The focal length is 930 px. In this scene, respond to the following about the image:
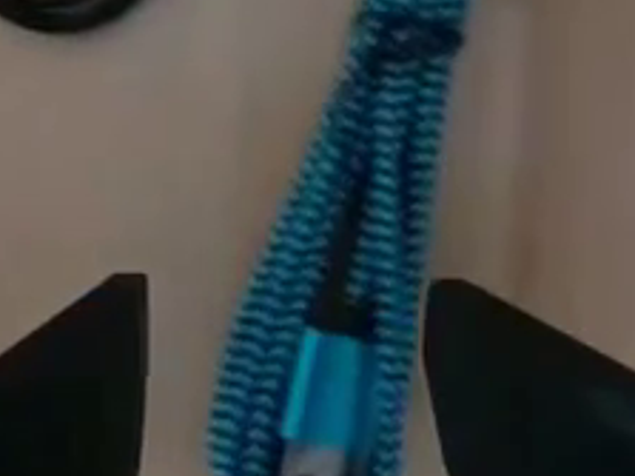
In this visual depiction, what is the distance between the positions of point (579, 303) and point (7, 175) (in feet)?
0.32

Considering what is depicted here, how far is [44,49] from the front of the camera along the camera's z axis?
14.6 centimetres

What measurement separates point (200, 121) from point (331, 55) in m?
0.02

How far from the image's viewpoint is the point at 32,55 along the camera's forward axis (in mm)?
146

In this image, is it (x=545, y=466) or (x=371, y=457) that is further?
(x=371, y=457)

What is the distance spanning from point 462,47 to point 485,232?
0.03 metres

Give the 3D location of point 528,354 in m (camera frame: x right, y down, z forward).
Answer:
(0.019, 0.010, 0.087)

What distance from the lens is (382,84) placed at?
13.9 cm

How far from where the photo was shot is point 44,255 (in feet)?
0.49

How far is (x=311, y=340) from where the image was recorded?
0.460 feet

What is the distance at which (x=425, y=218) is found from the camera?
0.14 m

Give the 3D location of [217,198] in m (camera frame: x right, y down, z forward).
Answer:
(-0.017, -0.007, 0.150)

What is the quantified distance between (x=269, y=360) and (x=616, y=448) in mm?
78

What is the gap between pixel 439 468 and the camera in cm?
15.7

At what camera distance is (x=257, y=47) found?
148 mm

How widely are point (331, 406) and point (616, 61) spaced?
0.07 meters

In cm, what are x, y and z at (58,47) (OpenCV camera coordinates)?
(-4.3, -3.1, 14.6)

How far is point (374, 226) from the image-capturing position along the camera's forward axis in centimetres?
14.1

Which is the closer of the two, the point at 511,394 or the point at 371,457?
the point at 511,394

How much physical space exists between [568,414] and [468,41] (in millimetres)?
87

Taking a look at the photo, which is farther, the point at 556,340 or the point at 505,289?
the point at 505,289
